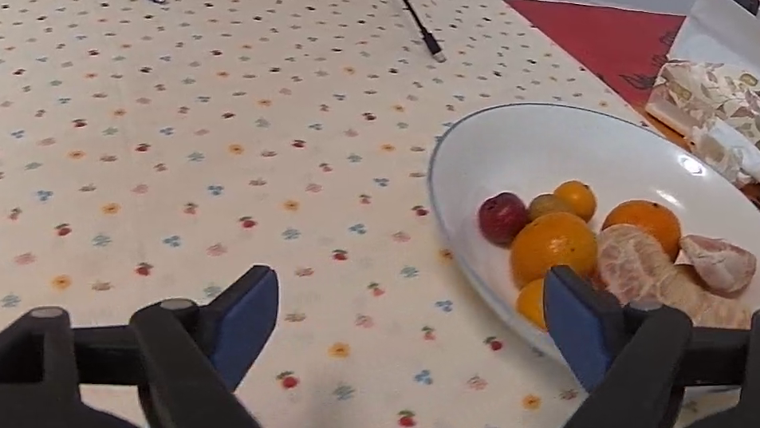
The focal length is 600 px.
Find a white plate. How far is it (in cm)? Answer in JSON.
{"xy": [519, 148], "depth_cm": 33.3}
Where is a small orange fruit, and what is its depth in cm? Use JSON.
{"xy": [576, 195], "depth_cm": 29.8}
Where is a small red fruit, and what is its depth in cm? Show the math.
Position in the image: (501, 216)
Edge pixels: (485, 236), (519, 196)
Size in the image = √((519 - 485)² + (236 - 196)²) = 52 px
Physical size ≈ 2.5 cm
Distance from the camera = focal length × physical size / size in the image = 600 × 2.5 / 52 = 28.8 cm
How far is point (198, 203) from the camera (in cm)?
27.1
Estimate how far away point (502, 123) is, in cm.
33.0
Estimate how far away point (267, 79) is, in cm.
38.2
